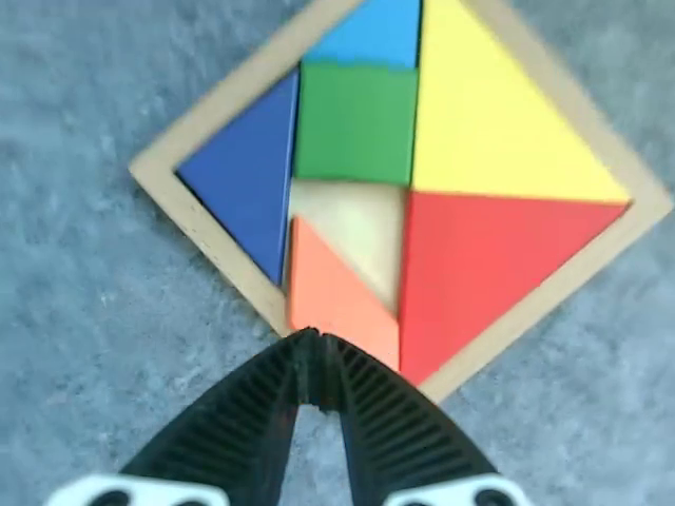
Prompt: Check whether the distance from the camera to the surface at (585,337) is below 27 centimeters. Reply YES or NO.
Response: YES.

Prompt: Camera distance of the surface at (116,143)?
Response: It's 15 centimeters away.

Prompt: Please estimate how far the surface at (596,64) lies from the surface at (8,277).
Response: About 20 centimeters.

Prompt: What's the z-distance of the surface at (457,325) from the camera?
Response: The surface at (457,325) sits about 15 centimeters away.

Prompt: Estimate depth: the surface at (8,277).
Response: Roughly 15 centimeters.

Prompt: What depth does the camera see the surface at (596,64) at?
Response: The camera is 15 centimeters from the surface at (596,64).

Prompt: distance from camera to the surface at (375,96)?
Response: I'd estimate 14 centimeters.

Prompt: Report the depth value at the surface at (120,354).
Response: Around 15 centimeters.

